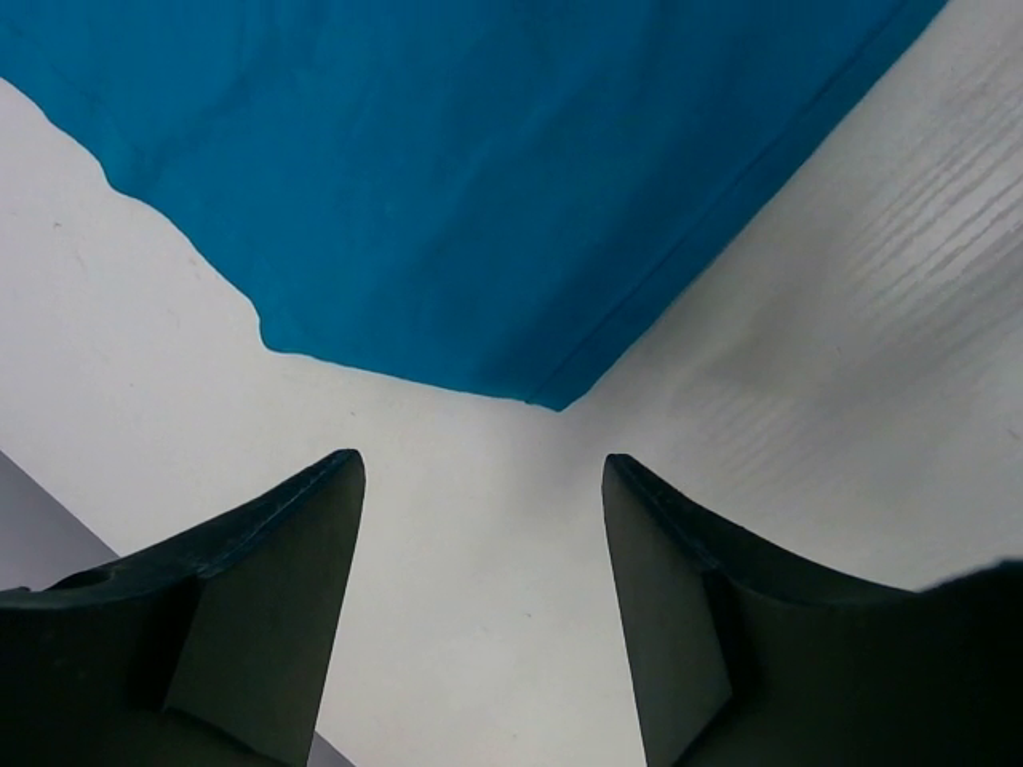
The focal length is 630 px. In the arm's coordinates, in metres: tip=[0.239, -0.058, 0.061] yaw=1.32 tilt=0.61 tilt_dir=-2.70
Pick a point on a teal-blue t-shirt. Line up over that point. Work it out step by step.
Teal-blue t-shirt: at (459, 195)
Spot straight below the gripper: (550, 391)
Gap right in the picture ≈ -0.029 m
Gap up in the picture ≈ 0.056 m
Picture right, in the arm's axes = (cos(yaw), sin(yaw)) = (cos(1.32), sin(1.32)) = (0.248, 0.969)
Picture up, in the arm's axes = (-sin(yaw), cos(yaw)) = (-0.969, 0.248)
Move = gap right × picture right + gap up × picture up = -0.029 × (0.248, 0.969) + 0.056 × (-0.969, 0.248) = (-0.061, -0.014) m
New position = tip + move = (0.239, -0.058) + (-0.061, -0.014) = (0.178, -0.072) m
Distance to move = √((-0.061)² + (-0.014)²) = 0.063 m
Lined up before moving (within 0.02 m)? 0.063 ≥ 0.02, so no
